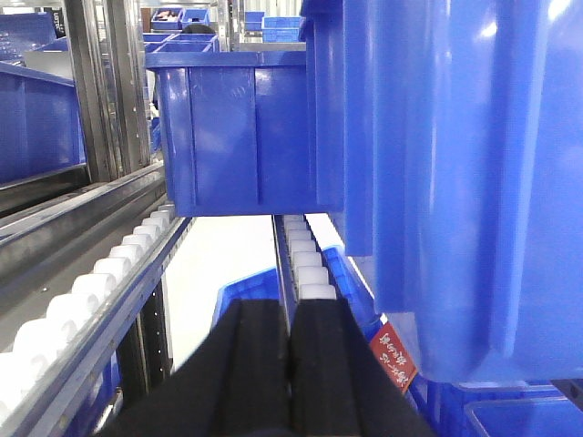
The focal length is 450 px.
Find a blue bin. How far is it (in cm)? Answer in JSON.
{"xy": [240, 157], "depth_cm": 52.4}
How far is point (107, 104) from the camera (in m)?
0.84
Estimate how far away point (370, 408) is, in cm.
7.4
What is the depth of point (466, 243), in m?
0.17
